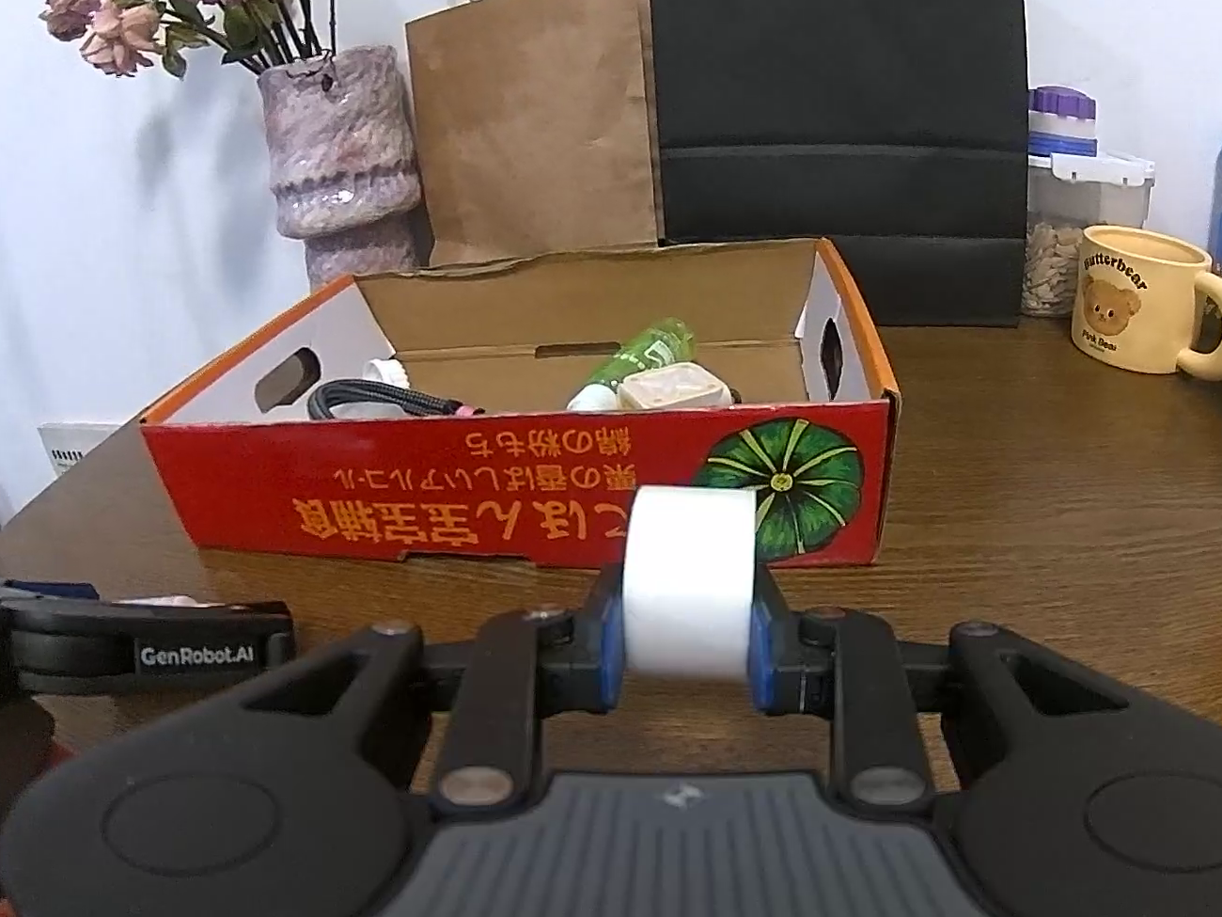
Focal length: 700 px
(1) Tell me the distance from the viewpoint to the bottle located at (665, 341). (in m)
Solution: 0.391 meters
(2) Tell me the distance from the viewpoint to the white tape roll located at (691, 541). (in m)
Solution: 0.121 meters
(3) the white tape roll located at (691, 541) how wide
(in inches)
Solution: 0.9 inches
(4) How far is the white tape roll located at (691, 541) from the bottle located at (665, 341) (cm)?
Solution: 27.8 centimeters
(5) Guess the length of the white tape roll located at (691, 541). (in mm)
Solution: 35 millimeters
